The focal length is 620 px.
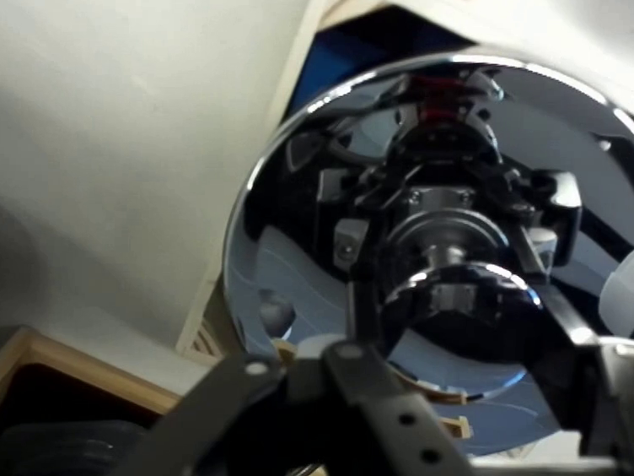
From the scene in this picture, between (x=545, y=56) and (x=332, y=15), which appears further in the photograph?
(x=545, y=56)

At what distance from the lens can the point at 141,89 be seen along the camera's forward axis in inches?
9.09

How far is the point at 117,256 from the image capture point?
0.865ft

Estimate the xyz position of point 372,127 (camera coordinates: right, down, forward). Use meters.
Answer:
(0.014, -0.028, 0.160)

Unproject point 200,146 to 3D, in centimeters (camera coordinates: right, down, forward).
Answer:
(-4.5, -3.5, 23.9)

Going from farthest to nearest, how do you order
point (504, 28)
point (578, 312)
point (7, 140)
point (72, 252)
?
point (72, 252) → point (7, 140) → point (504, 28) → point (578, 312)

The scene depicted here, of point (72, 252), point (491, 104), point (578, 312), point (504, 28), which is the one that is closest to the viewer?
point (491, 104)

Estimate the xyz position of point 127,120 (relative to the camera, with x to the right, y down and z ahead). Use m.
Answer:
(-0.071, -0.044, 0.237)

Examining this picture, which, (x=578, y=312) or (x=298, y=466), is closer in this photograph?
(x=298, y=466)

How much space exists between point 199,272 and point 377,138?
129 millimetres

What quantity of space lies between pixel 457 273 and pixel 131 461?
9.2 cm

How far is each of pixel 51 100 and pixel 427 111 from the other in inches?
5.88

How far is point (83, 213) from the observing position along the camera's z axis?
0.256 meters

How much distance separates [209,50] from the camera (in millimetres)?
223

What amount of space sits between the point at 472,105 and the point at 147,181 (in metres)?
0.140

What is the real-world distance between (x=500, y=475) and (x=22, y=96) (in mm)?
218

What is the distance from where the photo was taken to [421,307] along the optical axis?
6.30 inches

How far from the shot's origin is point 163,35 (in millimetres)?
221

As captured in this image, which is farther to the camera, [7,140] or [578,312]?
[7,140]

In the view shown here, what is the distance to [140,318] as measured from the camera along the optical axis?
0.908 feet

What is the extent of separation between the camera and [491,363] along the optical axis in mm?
167

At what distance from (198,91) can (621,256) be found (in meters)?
0.153

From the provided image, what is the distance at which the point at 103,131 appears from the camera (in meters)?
0.239
